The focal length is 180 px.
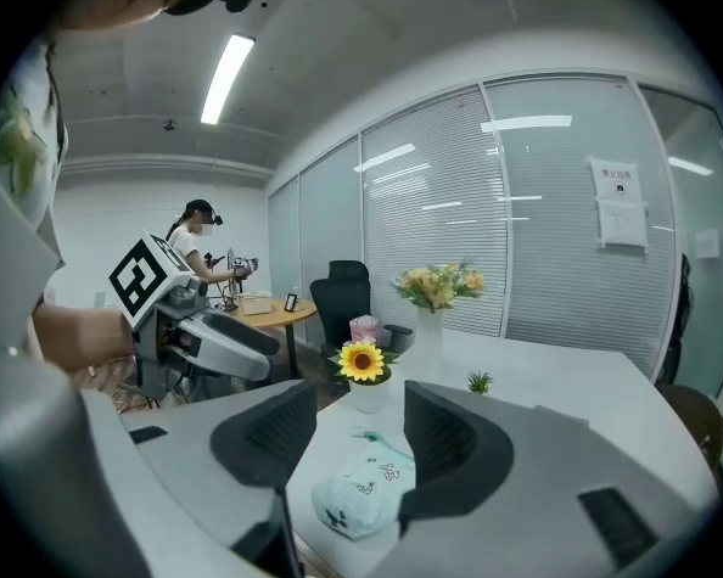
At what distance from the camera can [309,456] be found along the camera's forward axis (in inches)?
10.72

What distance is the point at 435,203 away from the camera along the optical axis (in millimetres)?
1116

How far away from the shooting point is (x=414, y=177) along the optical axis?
1.176m

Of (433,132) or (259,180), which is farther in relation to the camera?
(259,180)

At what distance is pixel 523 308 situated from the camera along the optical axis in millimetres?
843

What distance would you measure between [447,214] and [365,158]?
90.4cm

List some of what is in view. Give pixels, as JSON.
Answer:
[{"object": "pouch", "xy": [364, 488]}]

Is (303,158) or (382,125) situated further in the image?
(303,158)

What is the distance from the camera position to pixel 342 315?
131.7cm

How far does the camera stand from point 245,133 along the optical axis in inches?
78.49

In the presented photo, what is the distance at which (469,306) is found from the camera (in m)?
1.057

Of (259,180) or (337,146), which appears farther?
(259,180)

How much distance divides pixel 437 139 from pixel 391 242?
829mm

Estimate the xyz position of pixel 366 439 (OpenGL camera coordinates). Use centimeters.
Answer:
(1.1, -31.3, -31.8)

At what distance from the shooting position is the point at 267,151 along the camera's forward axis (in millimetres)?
2526

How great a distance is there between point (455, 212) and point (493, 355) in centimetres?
86.9

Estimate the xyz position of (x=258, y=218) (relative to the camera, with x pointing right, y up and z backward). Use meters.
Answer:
(-1.666, 1.146, -2.654)

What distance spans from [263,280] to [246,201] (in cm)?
131.0
